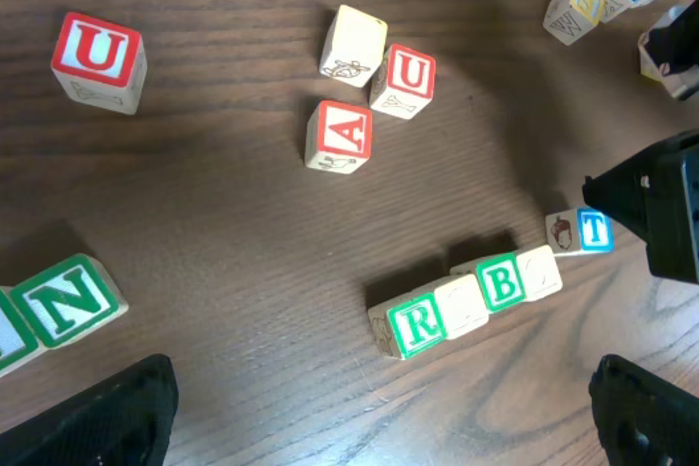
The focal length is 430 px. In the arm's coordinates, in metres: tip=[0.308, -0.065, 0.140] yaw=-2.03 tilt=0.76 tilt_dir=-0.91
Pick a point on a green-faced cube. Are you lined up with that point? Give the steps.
Green-faced cube: at (69, 299)
Going straight down, the gripper lands at: (270, 345)
Gap right in the image ≈ -0.087 m
Gap up in the image ≈ 0.020 m
Image right, in the arm's axes = (cos(yaw), sin(yaw)) = (cos(-2.03), sin(-2.03)) = (-0.443, -0.896)
Image up, in the arm's axes = (-sin(yaw), cos(yaw)) = (0.896, -0.443)
Move = gap right × image right + gap up × image up = -0.087 × (-0.443, -0.896) + 0.020 × (0.896, -0.443) = (0.056, 0.069) m
New position = tip + move = (0.308, -0.065) + (0.056, 0.069) = (0.364, 0.004) m
Length of the move = √(0.056² + 0.069²) = 0.089 m
Lined up (within 0.02 m)? 0.089 ≥ 0.02, so no
